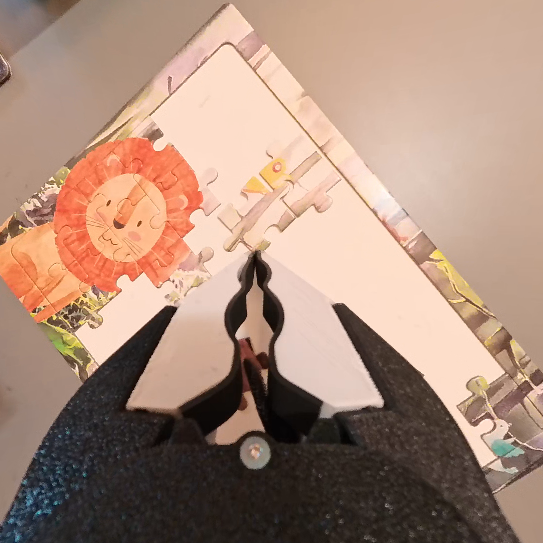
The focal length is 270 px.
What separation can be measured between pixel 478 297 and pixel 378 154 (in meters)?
0.093

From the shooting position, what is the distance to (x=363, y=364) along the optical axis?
2.90 inches

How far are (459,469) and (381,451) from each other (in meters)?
0.015

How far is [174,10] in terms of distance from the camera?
159 mm

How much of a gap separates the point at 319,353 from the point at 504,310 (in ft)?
0.425

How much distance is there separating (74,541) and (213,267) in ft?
0.422

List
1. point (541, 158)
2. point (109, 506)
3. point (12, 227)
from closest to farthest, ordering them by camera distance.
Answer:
point (109, 506) → point (541, 158) → point (12, 227)

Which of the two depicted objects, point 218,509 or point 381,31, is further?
point 381,31

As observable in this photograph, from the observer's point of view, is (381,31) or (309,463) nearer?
(309,463)

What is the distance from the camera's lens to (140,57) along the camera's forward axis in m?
0.161

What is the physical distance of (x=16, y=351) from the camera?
16.8 centimetres

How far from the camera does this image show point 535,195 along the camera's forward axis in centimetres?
14.6

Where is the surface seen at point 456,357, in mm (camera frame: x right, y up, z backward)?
(100, -47, -149)

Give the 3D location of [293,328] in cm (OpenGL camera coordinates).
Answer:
(0.7, -1.9, -8.5)

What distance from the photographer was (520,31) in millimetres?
146

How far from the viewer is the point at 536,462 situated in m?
0.146

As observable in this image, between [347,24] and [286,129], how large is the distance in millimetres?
62

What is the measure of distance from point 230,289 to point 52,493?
0.070 meters

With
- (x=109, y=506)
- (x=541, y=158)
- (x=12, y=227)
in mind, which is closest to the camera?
(x=109, y=506)

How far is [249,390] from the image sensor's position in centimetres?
15.7

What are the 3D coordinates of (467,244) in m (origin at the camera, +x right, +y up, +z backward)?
(0.104, 0.014, -0.148)

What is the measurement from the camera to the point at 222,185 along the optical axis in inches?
6.26

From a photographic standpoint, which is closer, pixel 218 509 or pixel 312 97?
pixel 218 509
